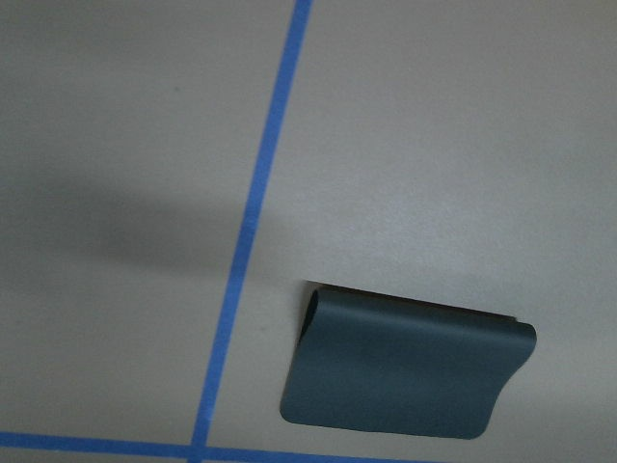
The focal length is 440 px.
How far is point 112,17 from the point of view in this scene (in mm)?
246

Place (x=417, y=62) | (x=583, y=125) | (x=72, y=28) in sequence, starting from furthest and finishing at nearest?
(x=583, y=125), (x=417, y=62), (x=72, y=28)

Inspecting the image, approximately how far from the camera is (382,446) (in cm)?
33.8

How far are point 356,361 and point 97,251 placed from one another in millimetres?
184

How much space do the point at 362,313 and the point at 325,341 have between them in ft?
0.105

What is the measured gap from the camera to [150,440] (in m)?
0.297

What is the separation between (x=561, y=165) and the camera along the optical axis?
0.326 m

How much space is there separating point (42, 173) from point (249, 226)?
122 millimetres

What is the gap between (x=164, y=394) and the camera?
0.961 feet

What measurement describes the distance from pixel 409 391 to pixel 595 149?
0.226m

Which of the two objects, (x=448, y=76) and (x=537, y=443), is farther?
(x=537, y=443)

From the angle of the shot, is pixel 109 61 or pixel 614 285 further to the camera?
pixel 614 285

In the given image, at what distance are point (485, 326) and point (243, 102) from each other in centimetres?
22.7

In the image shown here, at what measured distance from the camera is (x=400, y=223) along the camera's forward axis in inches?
12.11

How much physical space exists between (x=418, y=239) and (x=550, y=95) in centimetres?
13.8

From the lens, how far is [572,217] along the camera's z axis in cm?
33.6

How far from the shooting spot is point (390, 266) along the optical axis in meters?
0.312

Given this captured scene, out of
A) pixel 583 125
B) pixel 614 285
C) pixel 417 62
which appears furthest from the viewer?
pixel 614 285

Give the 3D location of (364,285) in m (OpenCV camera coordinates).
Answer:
(0.039, 0.038, 0.311)

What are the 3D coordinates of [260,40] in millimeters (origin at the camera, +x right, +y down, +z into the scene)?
(-29, -113, 265)

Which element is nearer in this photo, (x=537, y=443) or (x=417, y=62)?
(x=417, y=62)

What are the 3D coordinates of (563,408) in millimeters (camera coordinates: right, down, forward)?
(213, 149, 370)

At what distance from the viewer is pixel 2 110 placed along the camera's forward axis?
0.797 feet
